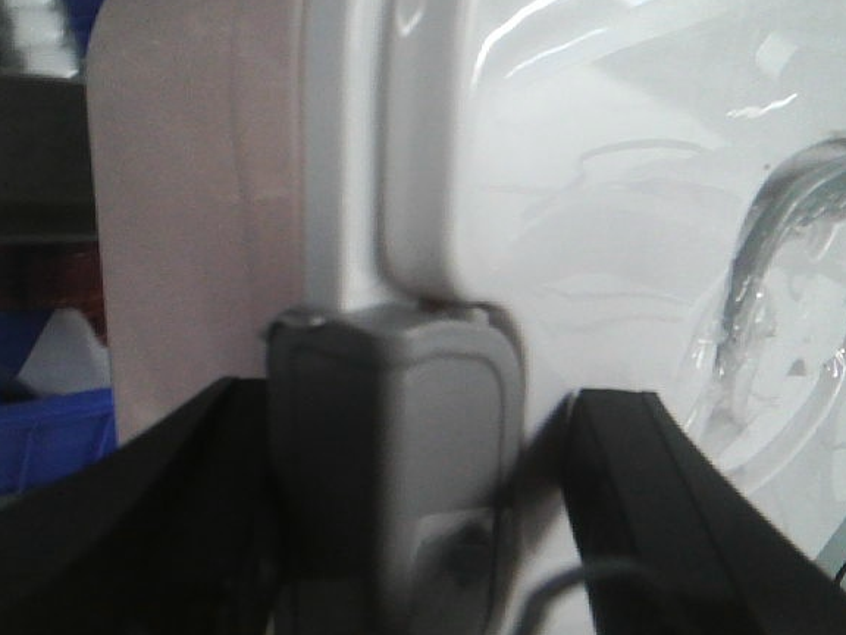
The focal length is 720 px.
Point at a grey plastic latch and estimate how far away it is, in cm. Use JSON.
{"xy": [394, 400], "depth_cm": 8.2}
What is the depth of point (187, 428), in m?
0.088
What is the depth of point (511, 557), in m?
0.108
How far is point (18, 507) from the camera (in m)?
0.071
